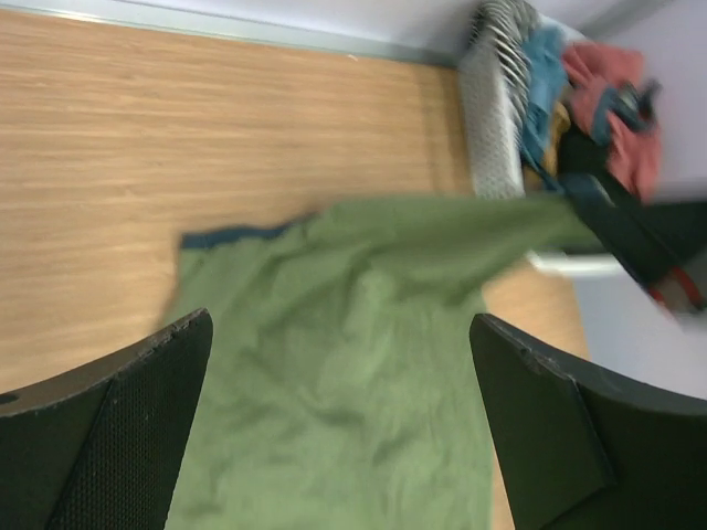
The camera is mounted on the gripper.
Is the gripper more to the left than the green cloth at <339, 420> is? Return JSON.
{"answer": false}
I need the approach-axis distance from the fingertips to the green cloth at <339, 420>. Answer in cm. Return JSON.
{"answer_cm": 8.6}
